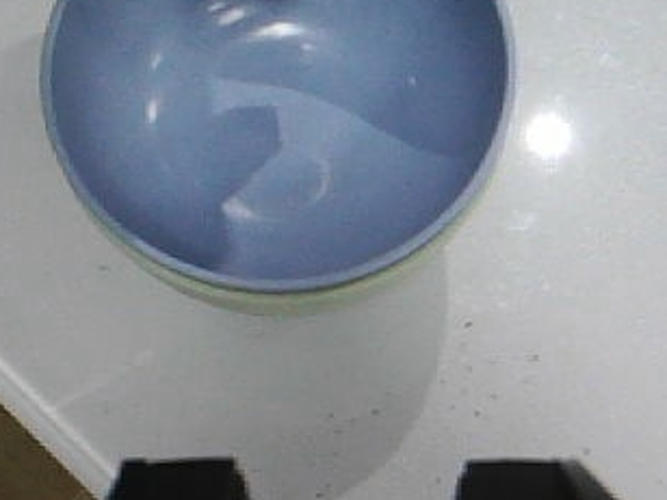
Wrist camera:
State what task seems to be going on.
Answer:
The gripper seems to be positioned near a bowl on a white surface, but the exact task isn't clear.
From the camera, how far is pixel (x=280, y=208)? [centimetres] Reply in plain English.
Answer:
Close to 34.9 centimetres.
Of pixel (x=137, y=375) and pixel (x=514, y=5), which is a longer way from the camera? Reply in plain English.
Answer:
Pixel (x=514, y=5) is further.
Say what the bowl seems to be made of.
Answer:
Glossy plastic or glazed ceramic
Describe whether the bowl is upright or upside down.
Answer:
The bowl is upright, with its open side facing up.
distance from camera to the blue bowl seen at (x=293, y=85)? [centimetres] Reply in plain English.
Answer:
36.1 centimetres from the camera.
